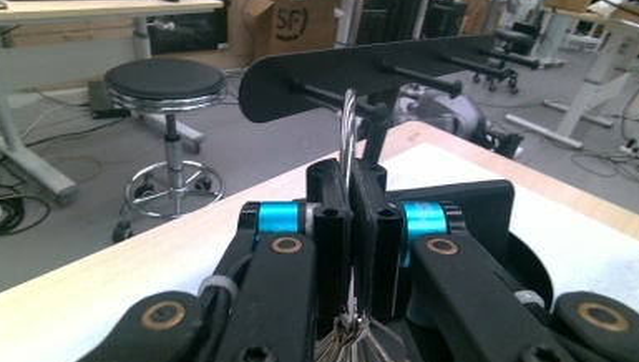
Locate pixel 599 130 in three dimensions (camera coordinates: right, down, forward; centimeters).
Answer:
(200.7, -36.2, 260.6)

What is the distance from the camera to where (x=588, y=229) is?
16.51 inches

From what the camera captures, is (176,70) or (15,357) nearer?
(15,357)

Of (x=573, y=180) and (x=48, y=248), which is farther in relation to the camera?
(x=573, y=180)

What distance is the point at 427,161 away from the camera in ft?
1.666

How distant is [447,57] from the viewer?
23.1cm

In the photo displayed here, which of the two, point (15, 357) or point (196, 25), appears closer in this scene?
point (15, 357)

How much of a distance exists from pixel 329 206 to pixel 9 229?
1.417 metres

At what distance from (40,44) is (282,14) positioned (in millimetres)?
1372

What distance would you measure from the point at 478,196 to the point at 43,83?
1623 mm

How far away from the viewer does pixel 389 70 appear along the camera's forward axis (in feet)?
0.608

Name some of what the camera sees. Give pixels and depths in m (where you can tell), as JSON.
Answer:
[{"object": "black peg rail", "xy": [375, 67], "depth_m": 0.182}, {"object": "thin wire key ring", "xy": [347, 120]}]

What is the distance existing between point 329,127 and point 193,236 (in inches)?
69.96

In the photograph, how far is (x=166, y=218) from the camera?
3.886 ft

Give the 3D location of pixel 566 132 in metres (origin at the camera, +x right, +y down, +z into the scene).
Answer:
(1.583, -0.313, 2.329)

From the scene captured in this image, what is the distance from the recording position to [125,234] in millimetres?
1113

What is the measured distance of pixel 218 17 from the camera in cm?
244.2

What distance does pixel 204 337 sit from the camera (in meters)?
0.057
